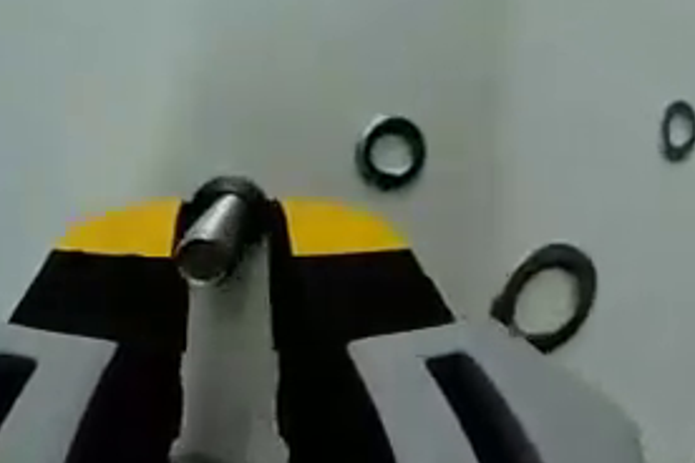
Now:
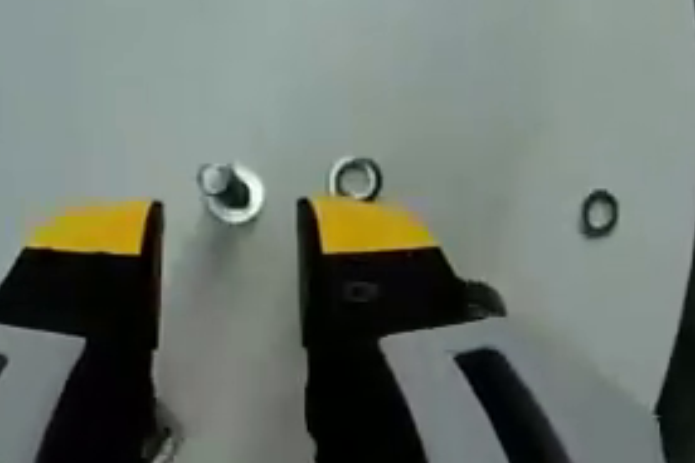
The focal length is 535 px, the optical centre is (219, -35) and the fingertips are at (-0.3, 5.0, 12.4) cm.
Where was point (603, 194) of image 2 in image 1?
[682, 107]
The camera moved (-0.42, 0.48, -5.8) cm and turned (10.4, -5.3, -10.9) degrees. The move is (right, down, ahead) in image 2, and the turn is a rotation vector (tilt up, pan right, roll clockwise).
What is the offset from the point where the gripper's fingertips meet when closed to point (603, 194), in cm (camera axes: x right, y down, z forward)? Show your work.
Same point in image 1: (682, 107)
Lens distortion: too large to triangulate
Depth by eye ~ 15.5 cm
Right of the camera ~ 15.1 cm
Down from the camera ~ 9.0 cm
From the fingertips = (right, down, depth) - fingertips = (15.1, 9.0, 15.5) - (-0.3, 5.0, 12.4) = (15.4, 4.0, 3.1) cm
Between the fingers? no
